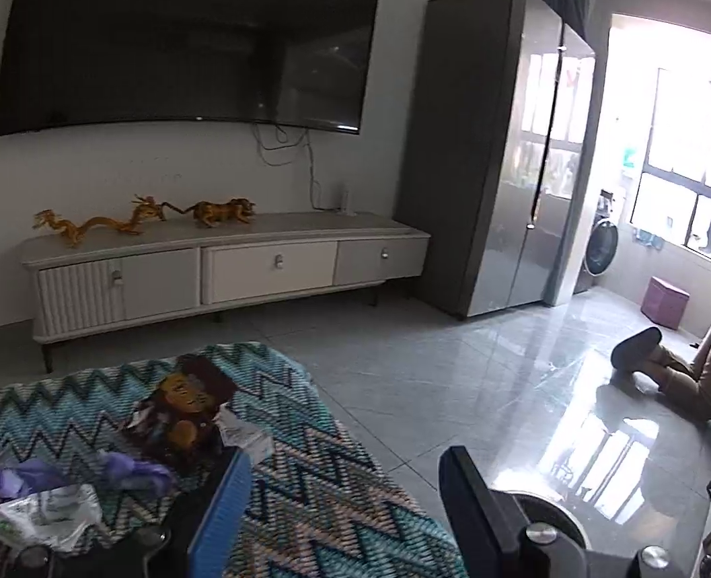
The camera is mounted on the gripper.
distance from camera to the zigzag-patterned cloth @ <325, 572>? In metres, please.
~0.28 m
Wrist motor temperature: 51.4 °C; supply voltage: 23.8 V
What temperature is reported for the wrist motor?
The wrist motor temperature is reported as 51.4 °C.
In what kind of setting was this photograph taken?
The photograph was taken in a home living room with a glossy tiled floor.
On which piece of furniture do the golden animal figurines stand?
The low television cabinet
From the camera, how far is the spot @ <42, 515>? In metres, please.
~0.23 m
How far from the zigzag-patterned cloth @ <325, 572> is the point at <445, 403>? In metres, please.
~1.15 m
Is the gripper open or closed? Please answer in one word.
Open
So how far is the spot @ <42, 515> from the point at <111, 299>? In metres, please.
~1.13 m
